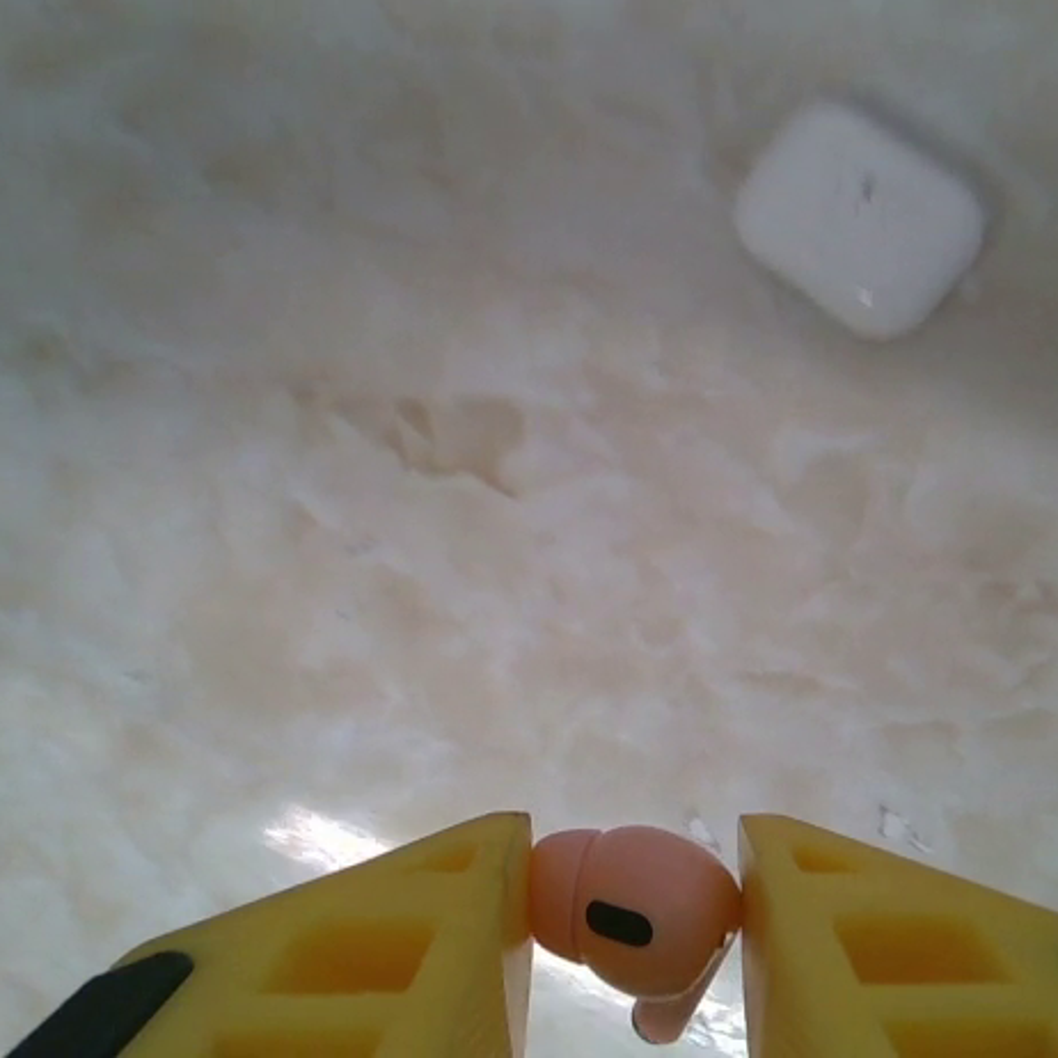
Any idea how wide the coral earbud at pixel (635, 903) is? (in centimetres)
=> 2.0 cm
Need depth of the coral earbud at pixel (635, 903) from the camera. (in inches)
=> 3.3 in
